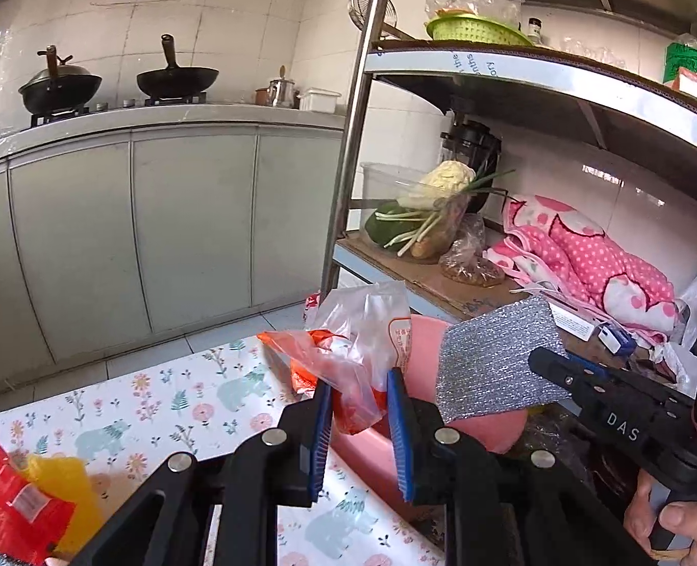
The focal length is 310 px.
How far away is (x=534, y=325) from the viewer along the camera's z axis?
0.658ft

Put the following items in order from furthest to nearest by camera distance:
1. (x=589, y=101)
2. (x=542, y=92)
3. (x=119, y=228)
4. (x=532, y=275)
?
(x=119, y=228) > (x=532, y=275) > (x=542, y=92) > (x=589, y=101)

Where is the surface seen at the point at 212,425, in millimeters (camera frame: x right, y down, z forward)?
(-130, 132, 255)

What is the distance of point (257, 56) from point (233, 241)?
0.977 metres

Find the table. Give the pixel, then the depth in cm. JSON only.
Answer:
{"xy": [185, 402], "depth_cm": 26.8}

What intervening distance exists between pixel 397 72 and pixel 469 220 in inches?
12.96

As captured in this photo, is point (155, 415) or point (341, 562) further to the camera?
point (155, 415)

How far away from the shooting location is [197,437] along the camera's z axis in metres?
0.239

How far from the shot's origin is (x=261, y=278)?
3.722 feet

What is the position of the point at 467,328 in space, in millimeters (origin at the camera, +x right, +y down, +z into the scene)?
(99, 37, 247)

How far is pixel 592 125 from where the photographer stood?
0.353 m

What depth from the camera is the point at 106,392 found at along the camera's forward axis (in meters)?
0.237

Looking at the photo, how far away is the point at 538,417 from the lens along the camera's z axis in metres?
0.540

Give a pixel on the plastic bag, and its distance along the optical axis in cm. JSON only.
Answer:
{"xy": [364, 356], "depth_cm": 11.8}

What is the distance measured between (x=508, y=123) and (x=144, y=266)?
43.17 inches

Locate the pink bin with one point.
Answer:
(487,425)

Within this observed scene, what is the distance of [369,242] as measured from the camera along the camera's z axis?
600 mm

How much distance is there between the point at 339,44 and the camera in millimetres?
1049

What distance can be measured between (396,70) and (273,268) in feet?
2.790

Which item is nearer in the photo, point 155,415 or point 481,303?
point 155,415
